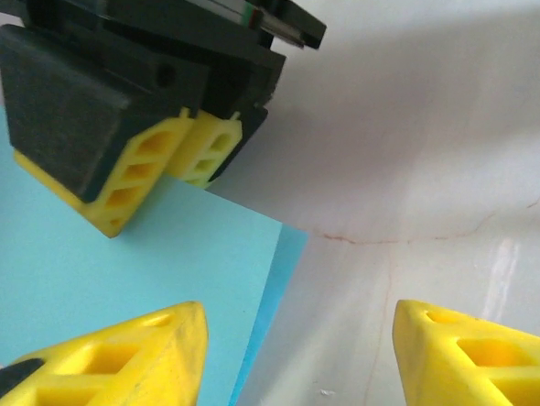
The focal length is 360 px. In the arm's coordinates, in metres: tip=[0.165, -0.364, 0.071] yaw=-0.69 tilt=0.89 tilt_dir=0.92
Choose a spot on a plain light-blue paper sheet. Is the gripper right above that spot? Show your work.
Plain light-blue paper sheet: at (192, 246)
Spot straight below the gripper: (307, 332)
Error right in the picture ≈ -0.039 m
Error up in the picture ≈ 0.026 m
Picture right, in the arm's axes = (cos(yaw), sin(yaw)) = (cos(-0.69), sin(-0.69)) = (0.771, -0.637)
Picture up, in the arm's axes = (-sin(yaw), cos(yaw)) = (0.637, 0.771)
Move = error right × picture right + error up × picture up = -0.039 × (0.771, -0.637) + 0.026 × (0.637, 0.771) = (-0.014, 0.045) m
Goal = tip + move = (0.165, -0.364) + (-0.014, 0.045) = (0.151, -0.319) m
Length of the move = √((-0.014)² + 0.045²) = 0.047 m
Lined up (within 0.02 m)? 0.047 ≥ 0.02, so no
